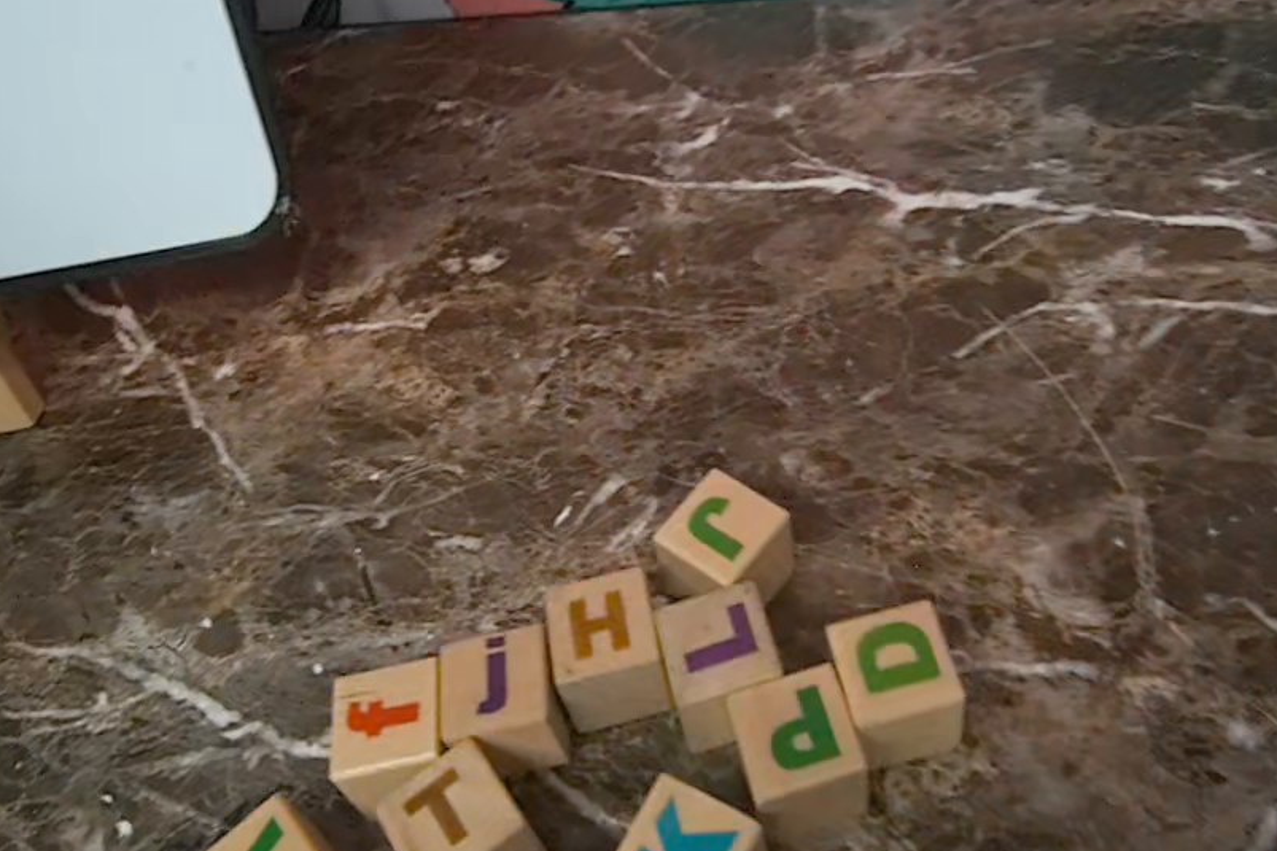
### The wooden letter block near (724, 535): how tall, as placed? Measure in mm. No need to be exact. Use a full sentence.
As it sits, the wooden letter block near (724, 535) is 30 millimetres tall.

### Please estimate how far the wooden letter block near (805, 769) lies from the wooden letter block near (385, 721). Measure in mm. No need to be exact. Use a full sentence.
As the crow flies, the wooden letter block near (805, 769) to the wooden letter block near (385, 721) is 115 millimetres.

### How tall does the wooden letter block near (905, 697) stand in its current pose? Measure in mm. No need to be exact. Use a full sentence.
The wooden letter block near (905, 697) rises 31 millimetres from the table.

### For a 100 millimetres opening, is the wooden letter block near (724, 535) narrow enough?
yep

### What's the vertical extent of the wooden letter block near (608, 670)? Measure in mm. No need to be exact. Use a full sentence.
The wooden letter block near (608, 670) stands 31 millimetres high.

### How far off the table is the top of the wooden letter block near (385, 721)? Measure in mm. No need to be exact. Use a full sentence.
Measured up from the table, the highest point of the wooden letter block near (385, 721) is at 31 millimetres.

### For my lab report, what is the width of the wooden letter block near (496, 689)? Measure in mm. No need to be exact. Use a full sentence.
Edge to edge, the wooden letter block near (496, 689) spans 32 millimetres.

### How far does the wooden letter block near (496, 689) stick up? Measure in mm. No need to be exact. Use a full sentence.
As it sits, the wooden letter block near (496, 689) is 31 millimetres tall.

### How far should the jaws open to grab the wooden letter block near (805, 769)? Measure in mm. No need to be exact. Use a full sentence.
The true width of the wooden letter block near (805, 769) is 30 millimetres.

